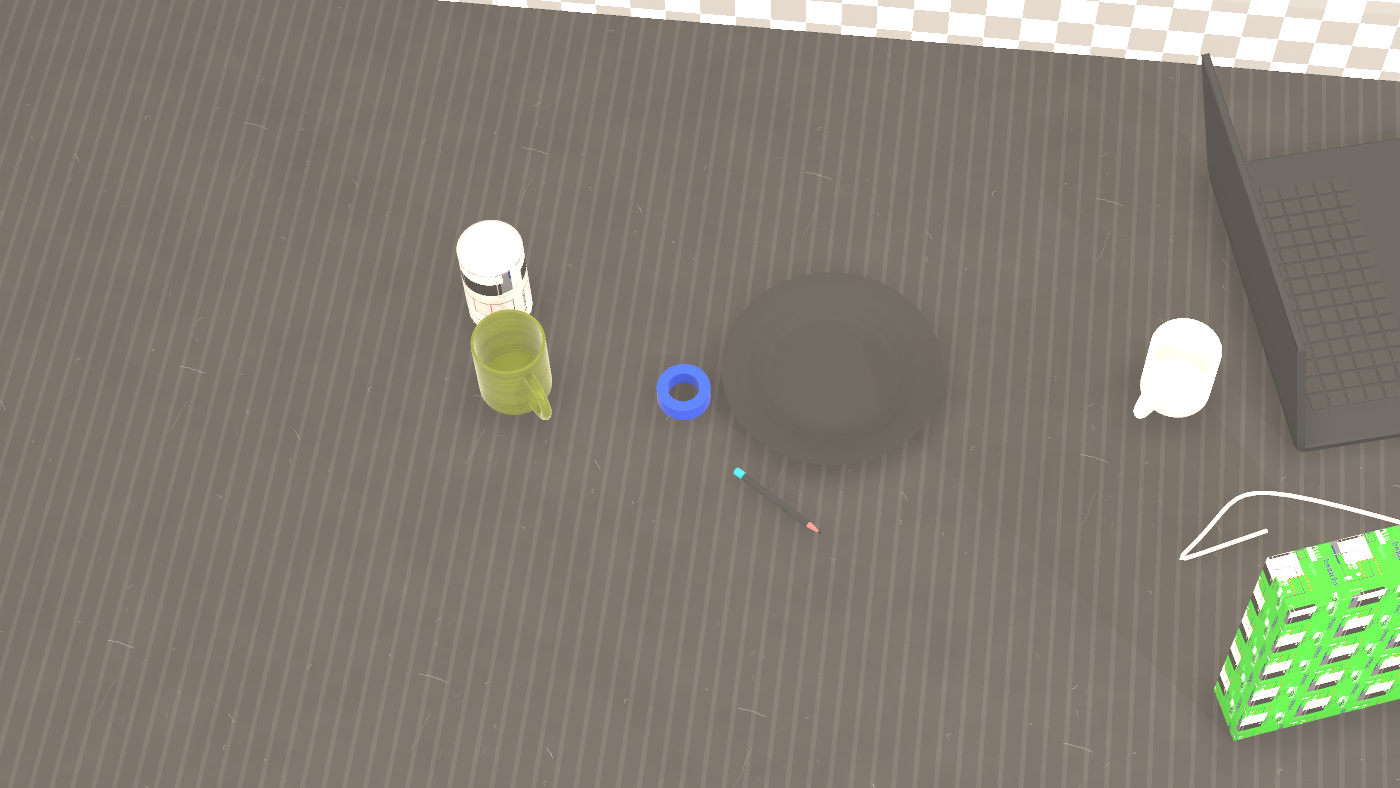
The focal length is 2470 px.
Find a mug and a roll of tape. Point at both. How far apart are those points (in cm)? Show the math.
Mug: pixel (1179, 369), depth ≈ 248.9 cm
Roll of tape: pixel (679, 377), depth ≈ 249.1 cm
Offset in the image plane ≈ 50.5 cm
Depth offset = 249.1 − 248.9 = 0.2 cm
Distance = √(offset in the image plane² + depth offset²) = √(50.5² + 0.2²) = 50.5 cm
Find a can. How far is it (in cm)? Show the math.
Pixel: (493, 269)
Edges: (484, 220), (502, 309)
Span in pixels = √((502 − 484)² + (309 − 220)²) = 91 px
Real span ≈ 9.2 cm
Depth = focal length × real span ÷ span in pixels = 2470 × 9.2 ÷ 91 = 249.7 cm
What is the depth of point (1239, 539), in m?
2.395
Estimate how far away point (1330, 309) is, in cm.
250.8
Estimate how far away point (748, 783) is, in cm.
229.2
